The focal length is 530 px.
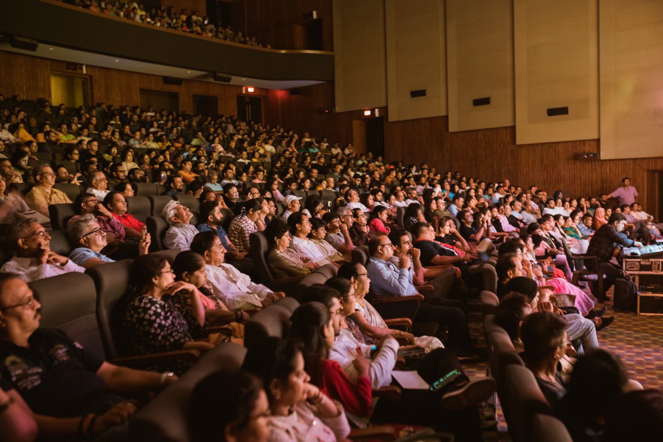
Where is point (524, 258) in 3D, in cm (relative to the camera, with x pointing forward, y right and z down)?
(351, 128, 25)

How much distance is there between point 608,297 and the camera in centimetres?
520

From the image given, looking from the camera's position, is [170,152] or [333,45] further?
[333,45]

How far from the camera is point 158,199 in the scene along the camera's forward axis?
15.1 feet

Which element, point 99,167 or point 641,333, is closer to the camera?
point 641,333

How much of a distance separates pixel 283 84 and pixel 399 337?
12.8m

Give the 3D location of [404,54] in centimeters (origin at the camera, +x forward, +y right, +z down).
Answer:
(1284, 178, -406)

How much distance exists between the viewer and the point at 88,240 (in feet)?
9.39

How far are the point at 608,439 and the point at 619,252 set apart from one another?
4.53 m

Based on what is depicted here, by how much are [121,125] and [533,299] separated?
8334 millimetres

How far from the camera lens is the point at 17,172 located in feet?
15.1

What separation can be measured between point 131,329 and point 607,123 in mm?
10824

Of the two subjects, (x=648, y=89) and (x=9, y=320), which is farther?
(x=648, y=89)

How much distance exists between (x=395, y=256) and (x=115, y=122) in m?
7.39

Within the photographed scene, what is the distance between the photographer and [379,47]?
13156 mm

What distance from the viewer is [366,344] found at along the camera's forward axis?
7.63ft

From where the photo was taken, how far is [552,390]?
1.67 m

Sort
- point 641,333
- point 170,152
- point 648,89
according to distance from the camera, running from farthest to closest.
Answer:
point 648,89 → point 170,152 → point 641,333

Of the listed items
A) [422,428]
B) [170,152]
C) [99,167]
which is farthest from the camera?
[170,152]

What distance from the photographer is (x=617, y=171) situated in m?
10.6

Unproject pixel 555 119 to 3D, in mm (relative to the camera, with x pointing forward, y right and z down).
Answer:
(11047, 4699, -2127)

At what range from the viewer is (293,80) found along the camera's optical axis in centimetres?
1359

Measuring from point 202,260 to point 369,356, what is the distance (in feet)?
2.93
